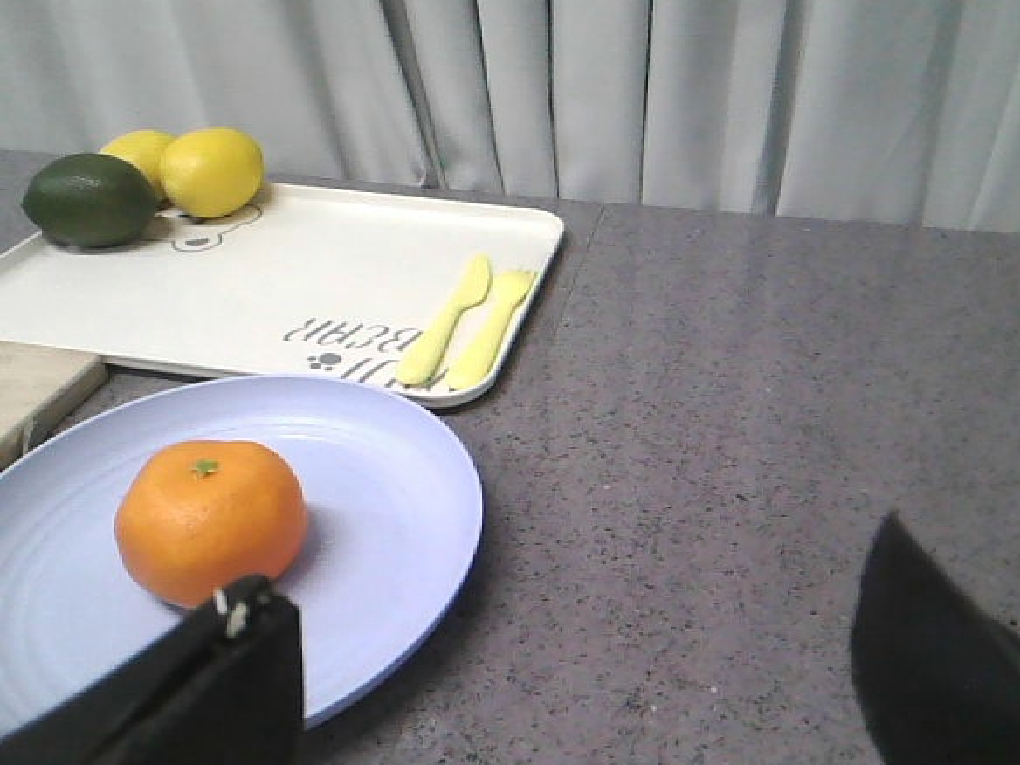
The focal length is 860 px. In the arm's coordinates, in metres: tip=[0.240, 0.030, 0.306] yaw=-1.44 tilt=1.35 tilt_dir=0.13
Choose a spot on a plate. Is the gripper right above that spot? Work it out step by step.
Plate: at (393, 503)
Spot straight below the gripper: below the picture
Error right in the picture ≈ -0.086 m
Error up in the picture ≈ 0.237 m
Picture right, in the arm's axes = (cos(yaw), sin(yaw)) = (cos(-1.44), sin(-1.44)) = (0.130, -0.991)
Picture up, in the arm's axes = (-sin(yaw), cos(yaw)) = (0.991, 0.130)
Move = error right * picture right + error up * picture up = -0.086 * (0.130, -0.991) + 0.237 * (0.991, 0.130) = (0.224, 0.116) m
Target = tip + move = (0.240, 0.030) + (0.224, 0.116) = (0.464, 0.146) m
Length of the move = sqrt(0.224^2 + 0.116^2) = 0.252 m
Lined up (within 0.02 m)? 0.252 >= 0.02, so no
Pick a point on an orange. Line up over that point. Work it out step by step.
Orange: at (212, 517)
Spot straight below the gripper: below the picture
Error right in the picture ≈ -0.139 m
Error up in the picture ≈ 0.175 m
Picture right, in the arm's axes = (cos(yaw), sin(yaw)) = (cos(-1.44), sin(-1.44)) = (0.130, -0.991)
Picture up, in the arm's axes = (-sin(yaw), cos(yaw)) = (0.991, 0.130)
Move = error right * picture right + error up * picture up = -0.139 * (0.130, -0.991) + 0.175 * (0.991, 0.130) = (0.155, 0.160) m
Target = tip + move = (0.240, 0.030) + (0.155, 0.160) = (0.395, 0.190) m
Length of the move = sqrt(0.155^2 + 0.160^2) = 0.223 m
Lined up already (within 0.02 m)? 0.223 >= 0.02, so no
